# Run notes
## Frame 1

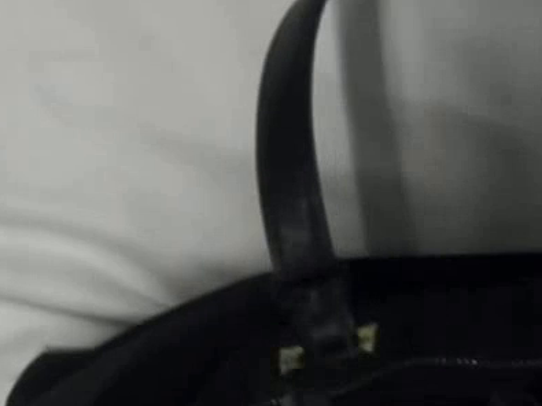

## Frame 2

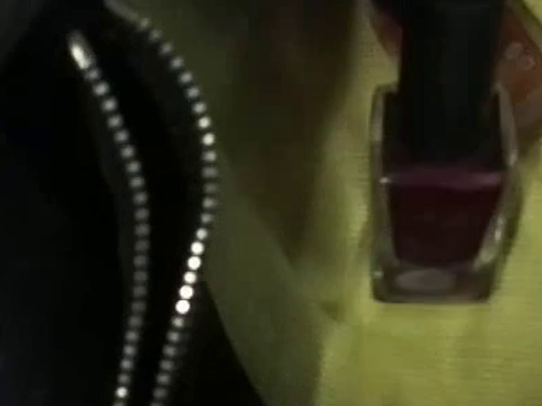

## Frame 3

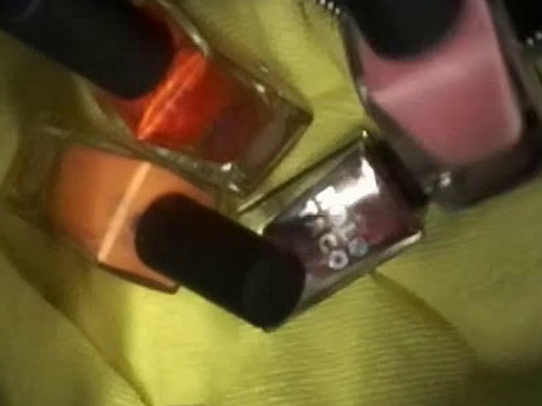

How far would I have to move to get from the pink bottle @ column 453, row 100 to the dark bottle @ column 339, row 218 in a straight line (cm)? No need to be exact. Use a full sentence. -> In the real scene, the pink bottle @ column 453, row 100 and the dark bottle @ column 339, row 218 are separated by 4 cm, point to point.
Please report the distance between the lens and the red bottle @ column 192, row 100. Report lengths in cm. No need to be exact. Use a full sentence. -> The red bottle @ column 192, row 100 sits 21 cm from the camera.
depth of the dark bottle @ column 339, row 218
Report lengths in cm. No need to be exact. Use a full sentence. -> Relative to the camera, the dark bottle @ column 339, row 218 sits at a depth of 22 cm.
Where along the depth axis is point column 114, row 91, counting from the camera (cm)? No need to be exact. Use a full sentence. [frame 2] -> Judging by eye, point column 114, row 91 is 13 cm from the camera.
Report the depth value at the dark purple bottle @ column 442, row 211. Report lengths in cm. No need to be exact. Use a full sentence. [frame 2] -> The distance from the camera to the dark purple bottle @ column 442, row 211 is 21 cm.
